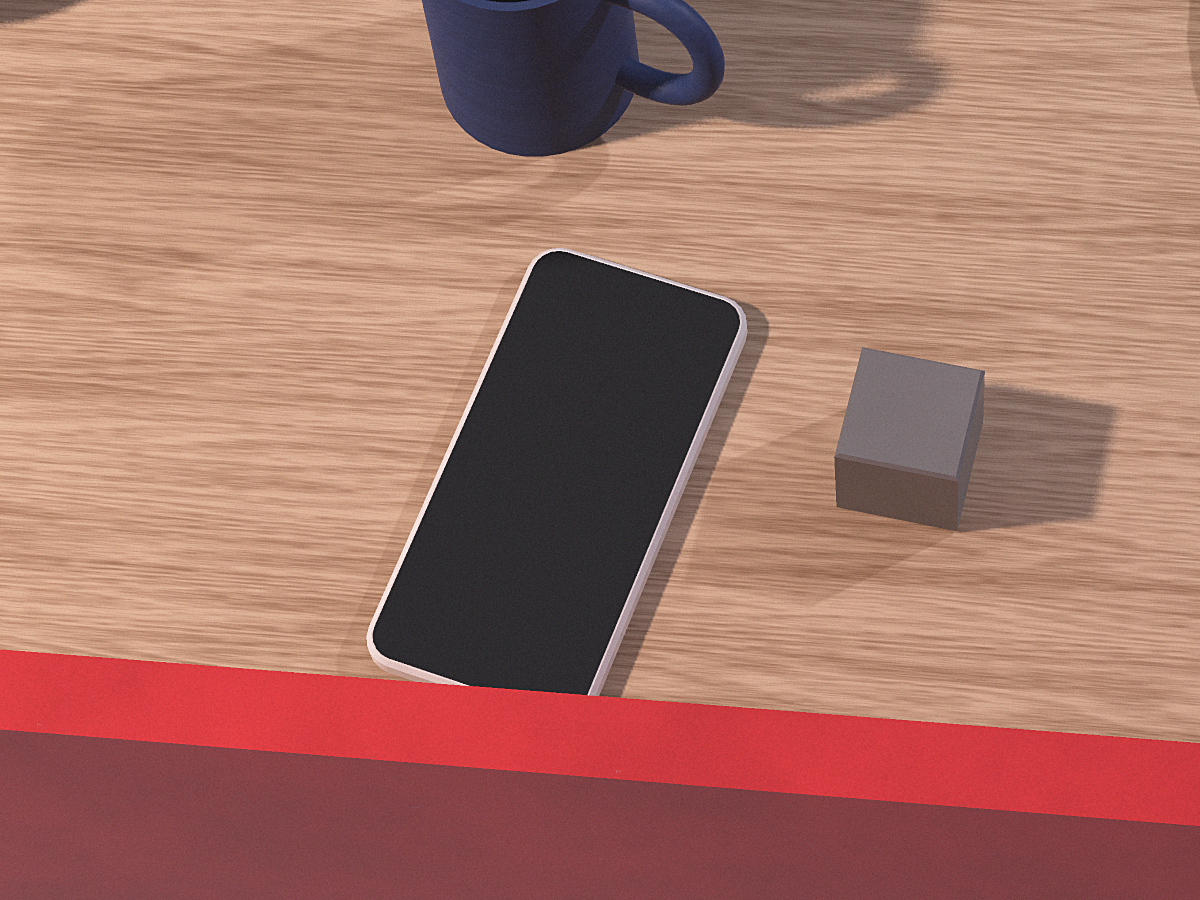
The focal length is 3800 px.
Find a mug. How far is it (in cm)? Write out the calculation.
Position in the image: (559, 67)
Endpoints: (439, 78), (722, 78)
Span in pixels = 722 - 439 = 283 px
True span ≈ 9.4 cm
Depth = focal length * true span / span in pixels = 3800 * 9.4 / 283 = 126.2 cm
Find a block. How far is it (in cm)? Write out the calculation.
Position in the image: (909, 438)
Endpoints: (893, 517), (924, 359)
Span in pixels = sqrt((924 - 893)^2 + (517 - 359)^2) = 161 px
True span ≈ 5.0 cm
Depth = focal length * true span / span in pixels = 3800 * 5.0 / 161 = 118.0 cm
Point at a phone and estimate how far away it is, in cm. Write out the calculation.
Position in the image: (559, 480)
Endpoints: (451, 441), (666, 529)
Span in pixels = sqrt((666 - 451)^2 + (529 - 441)^2) = 232 px
True span ≈ 7.3 cm
Depth = focal length * true span / span in pixels = 3800 * 7.3 / 232 = 119.6 cm
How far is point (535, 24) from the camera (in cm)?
115.0
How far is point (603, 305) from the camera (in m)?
1.186
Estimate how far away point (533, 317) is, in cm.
118.6
